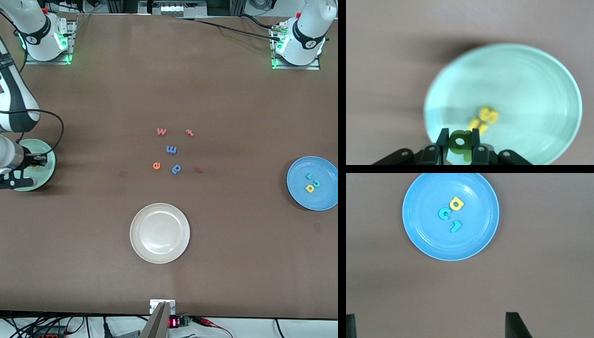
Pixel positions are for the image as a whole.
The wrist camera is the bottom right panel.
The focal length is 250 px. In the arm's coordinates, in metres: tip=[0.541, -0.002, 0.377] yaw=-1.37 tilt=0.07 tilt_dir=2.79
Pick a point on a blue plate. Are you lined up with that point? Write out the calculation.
Blue plate: pixel (427, 205)
Going straight down, the gripper lands at: (449, 226)
Offset right in the image ≈ -0.047 m
Offset up in the image ≈ 0.045 m
Image right, in the arm's axes = (cos(yaw), sin(yaw)) = (cos(-1.37), sin(-1.37)) = (0.199, -0.980)
Image up, in the arm's axes = (-sin(yaw), cos(yaw)) = (0.980, 0.199)
Move = offset right * image right + offset up * image up = -0.047 * (0.199, -0.980) + 0.045 * (0.980, 0.199) = (0.035, 0.055) m
New position = tip + move = (0.541, -0.002) + (0.035, 0.055) = (0.576, 0.053) m
Length of the move = sqrt(0.035^2 + 0.055^2) = 0.065 m
Lined up (within 0.02 m)? 0.065 >= 0.02, so no
